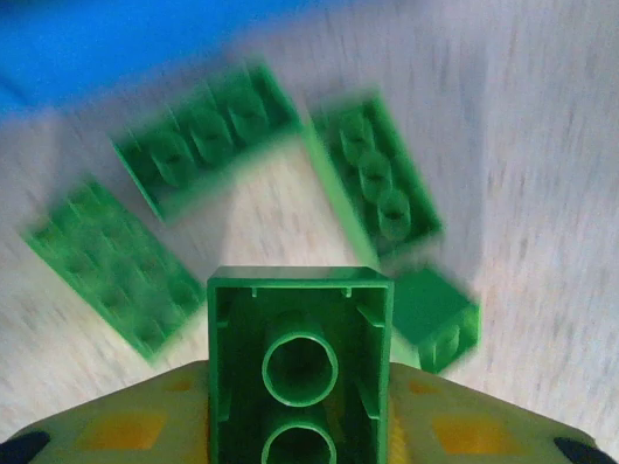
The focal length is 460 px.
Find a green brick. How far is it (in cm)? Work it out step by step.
Position in the image: (187, 154)
Edge pixels: (137, 185), (280, 91)
Apparent span = √((280 - 137)² + (185 - 91)²) = 171 px
Real span ≈ 6.3 cm
Depth = focal length × real span / apparent span = 460 × 6.3 / 171 = 16.9 cm
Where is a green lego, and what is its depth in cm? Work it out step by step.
Position in the image: (300, 333)
Edge pixels: (209, 385), (387, 385)
Apparent span = 387 - 209 = 178 px
Real span ≈ 3.0 cm
Depth = focal length × real span / apparent span = 460 × 3.0 / 178 = 7.8 cm
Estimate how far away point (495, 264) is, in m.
0.200
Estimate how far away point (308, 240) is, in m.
0.188
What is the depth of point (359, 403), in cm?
8.5
